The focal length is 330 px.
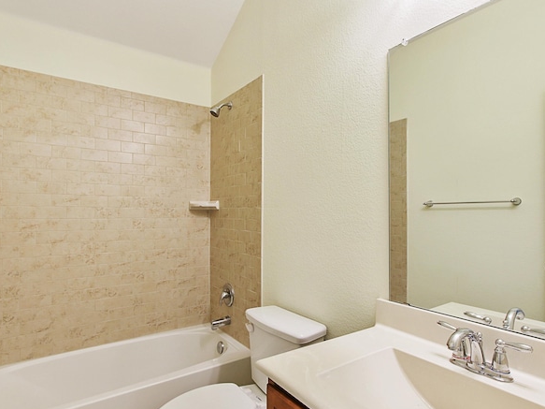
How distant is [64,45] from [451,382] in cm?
265

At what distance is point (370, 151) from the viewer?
4.20ft

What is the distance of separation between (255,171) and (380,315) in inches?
44.6

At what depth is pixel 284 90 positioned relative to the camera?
5.81ft

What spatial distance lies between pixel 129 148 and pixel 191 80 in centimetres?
73

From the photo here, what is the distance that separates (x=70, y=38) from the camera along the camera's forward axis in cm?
214

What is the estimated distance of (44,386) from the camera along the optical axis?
1.96 metres

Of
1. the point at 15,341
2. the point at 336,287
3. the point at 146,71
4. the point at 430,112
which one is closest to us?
the point at 430,112

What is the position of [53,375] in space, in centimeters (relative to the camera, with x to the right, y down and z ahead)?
(-130, 102, 200)

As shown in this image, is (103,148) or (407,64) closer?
(407,64)

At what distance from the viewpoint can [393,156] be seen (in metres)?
1.20

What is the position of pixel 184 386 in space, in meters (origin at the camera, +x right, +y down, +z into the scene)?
(-0.47, 0.98, 1.80)

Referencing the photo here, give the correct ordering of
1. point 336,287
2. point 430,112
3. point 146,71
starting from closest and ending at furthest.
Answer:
point 430,112 → point 336,287 → point 146,71

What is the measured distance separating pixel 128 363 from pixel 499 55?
2539mm

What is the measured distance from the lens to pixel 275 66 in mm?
1847

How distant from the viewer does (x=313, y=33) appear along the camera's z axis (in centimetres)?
158

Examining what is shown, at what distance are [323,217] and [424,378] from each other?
0.75 meters

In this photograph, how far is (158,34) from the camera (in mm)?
2283

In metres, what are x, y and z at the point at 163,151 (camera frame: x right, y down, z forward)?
(-0.80, -0.39, 2.44)

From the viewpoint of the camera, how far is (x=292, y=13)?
1723 millimetres

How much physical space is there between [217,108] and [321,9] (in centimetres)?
103

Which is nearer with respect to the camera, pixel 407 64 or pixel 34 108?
pixel 407 64
